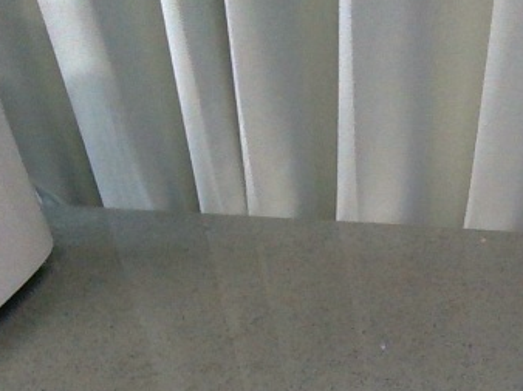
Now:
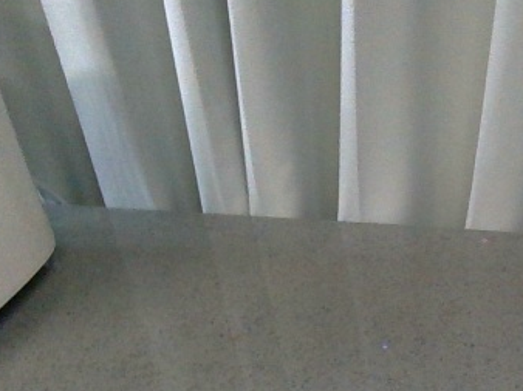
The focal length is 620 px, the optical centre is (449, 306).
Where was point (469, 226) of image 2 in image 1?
[468, 225]
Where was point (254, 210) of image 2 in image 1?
[252, 210]
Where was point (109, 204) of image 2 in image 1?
[107, 205]
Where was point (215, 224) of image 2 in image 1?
[213, 225]
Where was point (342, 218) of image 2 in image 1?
[340, 218]
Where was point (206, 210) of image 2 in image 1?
[204, 211]
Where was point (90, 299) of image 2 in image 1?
[88, 299]
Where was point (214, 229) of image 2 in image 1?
[212, 229]
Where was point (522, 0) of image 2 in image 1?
[519, 0]
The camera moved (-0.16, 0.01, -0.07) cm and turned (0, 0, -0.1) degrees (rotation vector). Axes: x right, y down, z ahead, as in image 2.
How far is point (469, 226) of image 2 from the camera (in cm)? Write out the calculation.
Match in image 1: (468, 225)
Lens distortion: small
Without the rotation = (468, 225) rotated by (0, 0, 0.1) degrees = (468, 225)
Shift in x = 468 − 469 = -1 px, too small to triangulate
Depth by eye ≈ 74.3 cm
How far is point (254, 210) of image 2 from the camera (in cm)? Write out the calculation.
Match in image 1: (252, 210)
Lens distortion: small
Without the rotation = (252, 210) rotated by (0, 0, 0.1) degrees = (252, 210)
Shift in x = 252 − 254 = -2 px, too small to triangulate
Depth by eye ≈ 76.2 cm
